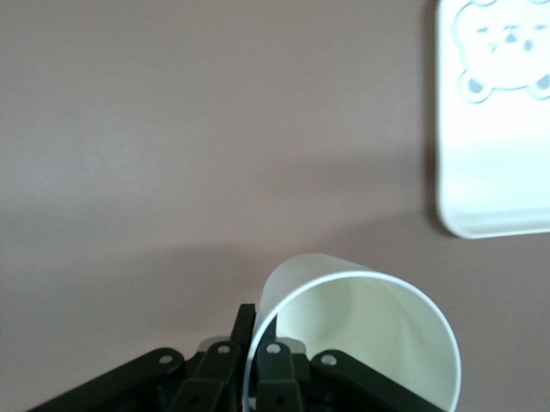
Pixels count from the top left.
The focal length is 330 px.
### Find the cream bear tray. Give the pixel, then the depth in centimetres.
[490, 172], 29.4cm

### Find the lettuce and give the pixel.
no lettuce in this image

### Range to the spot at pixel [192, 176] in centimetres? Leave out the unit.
27.9

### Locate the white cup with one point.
[361, 335]

